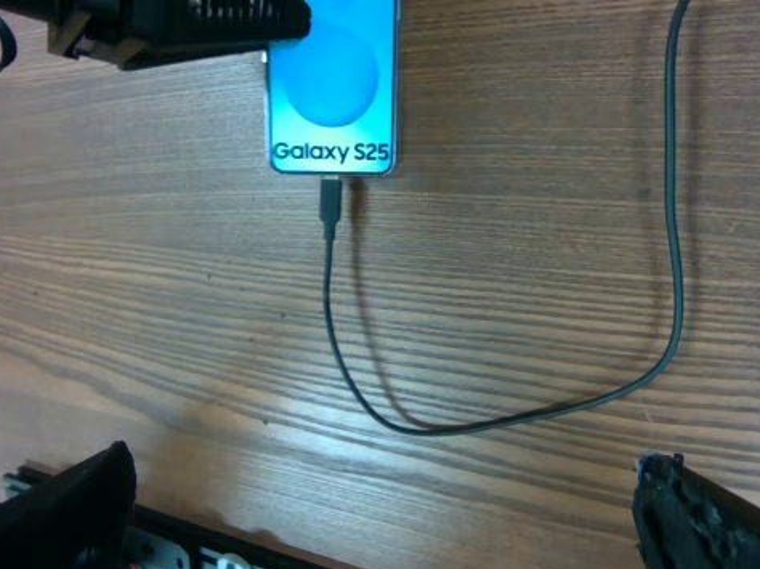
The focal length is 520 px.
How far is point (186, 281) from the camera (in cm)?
37.3
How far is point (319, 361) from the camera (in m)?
0.339
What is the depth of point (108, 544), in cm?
8.6
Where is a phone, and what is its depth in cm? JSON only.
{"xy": [332, 80], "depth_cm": 26.8}
